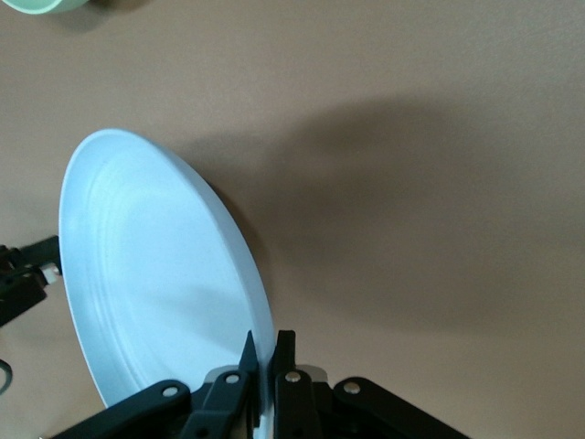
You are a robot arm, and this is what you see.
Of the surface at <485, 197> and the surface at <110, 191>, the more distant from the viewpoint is the surface at <485, 197>.
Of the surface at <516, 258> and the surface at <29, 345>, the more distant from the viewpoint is the surface at <29, 345>.
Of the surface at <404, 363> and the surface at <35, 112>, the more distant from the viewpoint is the surface at <35, 112>.
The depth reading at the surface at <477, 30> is twenty-two centimetres.
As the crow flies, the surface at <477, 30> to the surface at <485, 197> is eleven centimetres.
